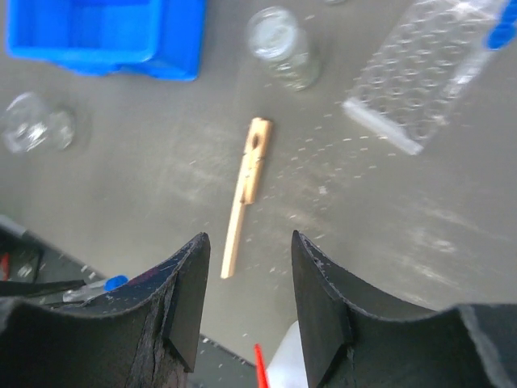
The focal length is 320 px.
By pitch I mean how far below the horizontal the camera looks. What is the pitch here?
approx. 70 degrees
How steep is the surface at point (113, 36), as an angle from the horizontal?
approx. 1 degree
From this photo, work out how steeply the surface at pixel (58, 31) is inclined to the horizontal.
approx. 88 degrees
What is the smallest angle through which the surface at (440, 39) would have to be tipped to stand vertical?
approx. 89 degrees
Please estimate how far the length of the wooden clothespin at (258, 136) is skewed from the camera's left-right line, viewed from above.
approx. 76 degrees
